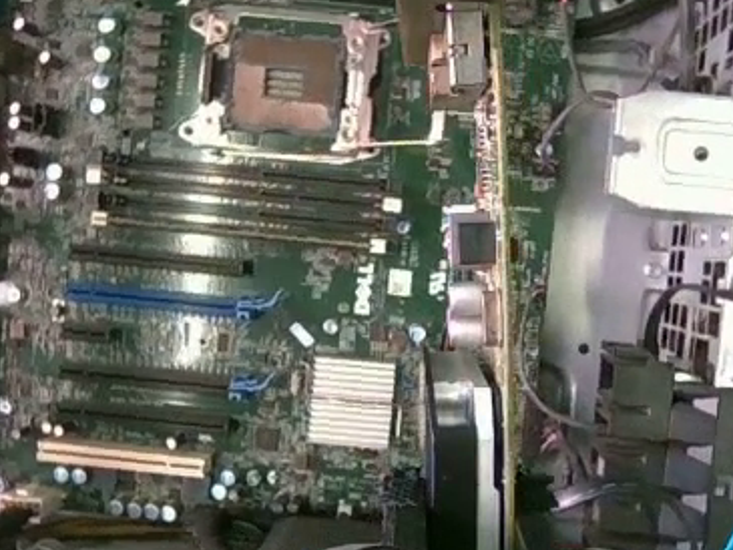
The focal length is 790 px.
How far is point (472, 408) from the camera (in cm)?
13.7
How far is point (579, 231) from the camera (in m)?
0.42
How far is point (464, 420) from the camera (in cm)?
13.7
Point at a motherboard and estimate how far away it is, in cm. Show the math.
Pixel: (258, 209)
Edges: (1, 202), (551, 227)
Apparent span = √((551 - 1)² + (227 - 202)²) = 551 px
Actual span ≈ 28.5 cm
Distance = focal length × actual span / apparent span = 790 × 28.5 / 551 = 40.9 cm
